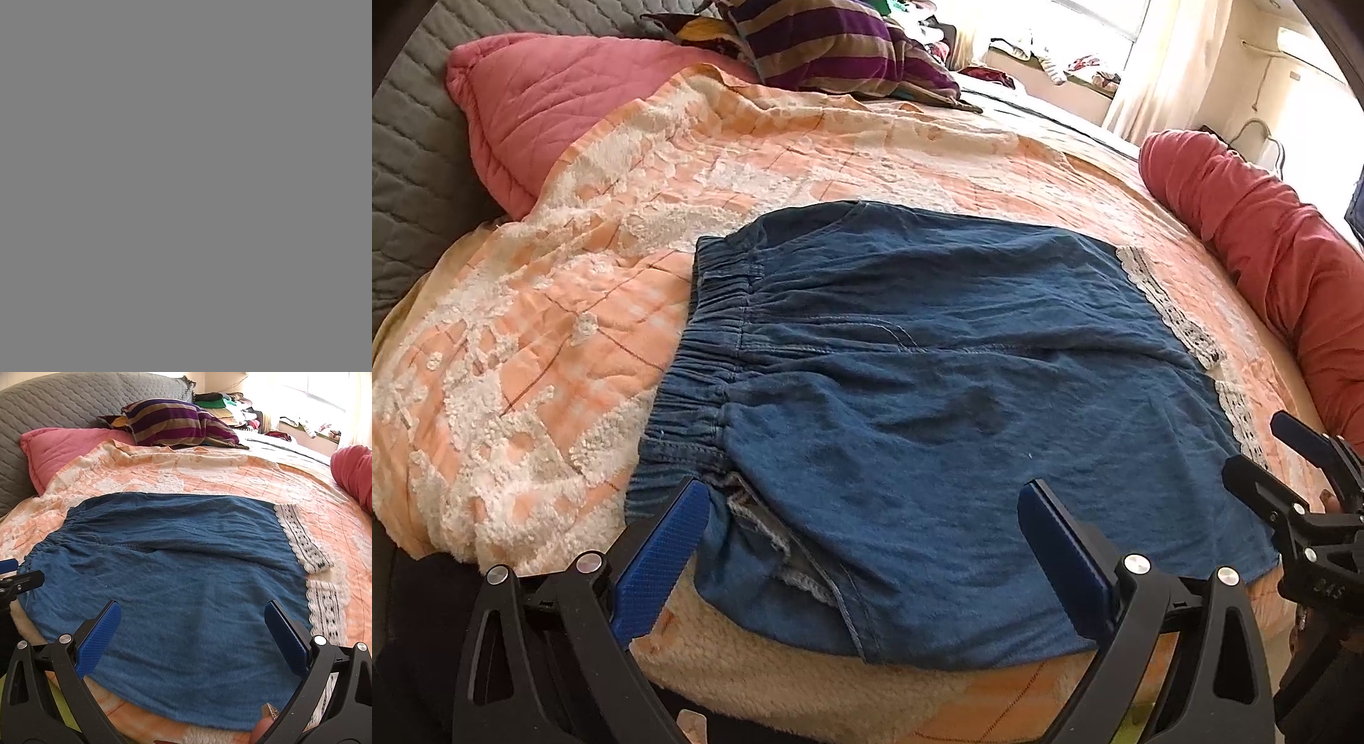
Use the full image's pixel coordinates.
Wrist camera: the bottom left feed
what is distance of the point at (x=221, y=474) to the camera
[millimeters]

471 mm.

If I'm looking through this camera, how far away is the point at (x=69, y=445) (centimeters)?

45 cm.

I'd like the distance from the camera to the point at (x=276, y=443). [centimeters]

93 cm.

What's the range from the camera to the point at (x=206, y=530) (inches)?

11 in.

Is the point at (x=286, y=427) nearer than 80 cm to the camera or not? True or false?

False.

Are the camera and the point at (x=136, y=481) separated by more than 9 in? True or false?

True.

